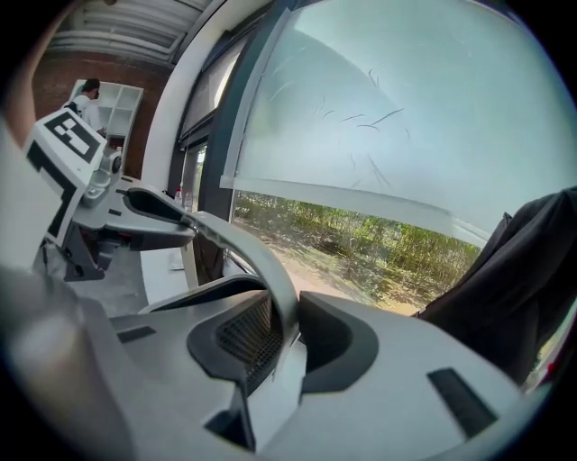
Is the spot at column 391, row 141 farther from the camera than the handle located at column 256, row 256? Yep.
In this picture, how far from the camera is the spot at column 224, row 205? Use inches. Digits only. 21.0
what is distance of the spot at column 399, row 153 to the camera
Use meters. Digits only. 0.214
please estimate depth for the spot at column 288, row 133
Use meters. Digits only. 0.364
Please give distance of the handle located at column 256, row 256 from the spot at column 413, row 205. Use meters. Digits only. 0.301
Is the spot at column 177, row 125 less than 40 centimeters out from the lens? Nope.
